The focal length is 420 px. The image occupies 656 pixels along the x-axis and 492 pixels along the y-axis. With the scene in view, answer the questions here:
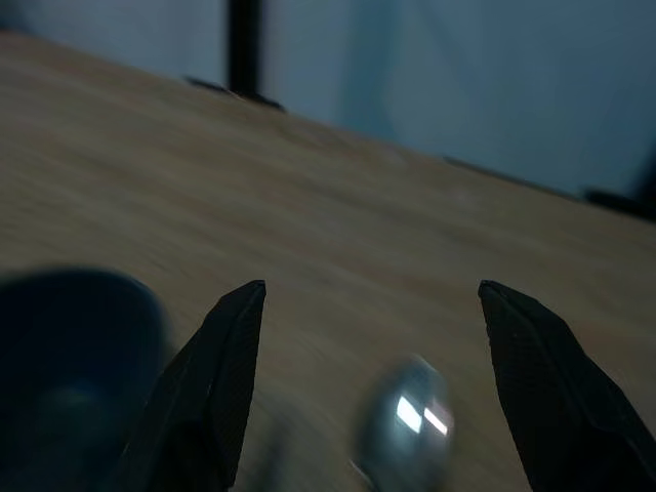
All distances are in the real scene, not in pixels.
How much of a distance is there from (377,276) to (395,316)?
37mm

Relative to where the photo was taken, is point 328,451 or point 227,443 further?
point 328,451

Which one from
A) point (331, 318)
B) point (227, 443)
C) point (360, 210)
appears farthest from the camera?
point (360, 210)

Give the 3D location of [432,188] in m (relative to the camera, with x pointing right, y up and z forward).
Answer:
(0.094, 0.049, 0.386)

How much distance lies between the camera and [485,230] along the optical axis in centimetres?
33.7

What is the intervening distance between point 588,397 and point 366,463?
0.124 metres

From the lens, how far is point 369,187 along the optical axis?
1.217ft

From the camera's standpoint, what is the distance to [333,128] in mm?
468

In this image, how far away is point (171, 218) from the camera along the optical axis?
0.972 feet

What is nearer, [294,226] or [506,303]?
[506,303]

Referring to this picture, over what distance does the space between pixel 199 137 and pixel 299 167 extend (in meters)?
0.111

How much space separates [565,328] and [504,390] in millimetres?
24

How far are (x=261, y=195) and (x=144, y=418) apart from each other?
0.281 metres

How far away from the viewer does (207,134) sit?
16.47 inches

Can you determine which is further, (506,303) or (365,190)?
(365,190)

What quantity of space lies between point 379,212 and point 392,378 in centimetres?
16.5

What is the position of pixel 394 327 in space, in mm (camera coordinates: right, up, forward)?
(36, -49, 237)

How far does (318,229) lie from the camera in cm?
30.9

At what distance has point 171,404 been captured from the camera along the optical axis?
64 millimetres

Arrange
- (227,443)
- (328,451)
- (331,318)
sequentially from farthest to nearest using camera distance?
1. (331,318)
2. (328,451)
3. (227,443)

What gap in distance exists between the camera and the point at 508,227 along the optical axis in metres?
0.344

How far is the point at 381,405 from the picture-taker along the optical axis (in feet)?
0.619

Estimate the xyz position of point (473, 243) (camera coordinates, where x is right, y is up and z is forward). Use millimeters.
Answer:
(109, -2, 319)
